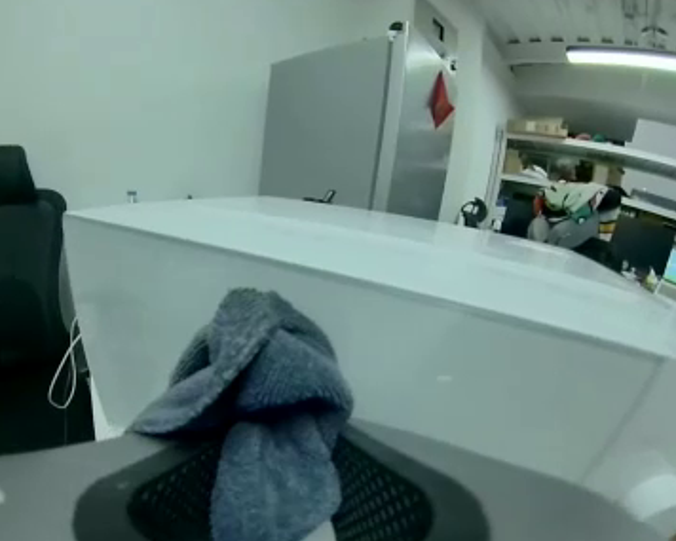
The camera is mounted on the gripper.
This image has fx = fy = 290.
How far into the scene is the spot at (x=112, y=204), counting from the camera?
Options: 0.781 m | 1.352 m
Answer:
0.781 m
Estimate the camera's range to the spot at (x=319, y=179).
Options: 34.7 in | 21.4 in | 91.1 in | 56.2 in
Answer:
34.7 in
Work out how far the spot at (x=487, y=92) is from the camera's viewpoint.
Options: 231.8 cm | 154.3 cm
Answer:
231.8 cm
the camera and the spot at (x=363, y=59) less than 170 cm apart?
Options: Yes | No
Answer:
Yes
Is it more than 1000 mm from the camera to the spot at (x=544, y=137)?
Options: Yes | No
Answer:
Yes
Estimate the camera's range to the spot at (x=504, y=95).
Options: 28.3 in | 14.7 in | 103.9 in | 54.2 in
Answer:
103.9 in
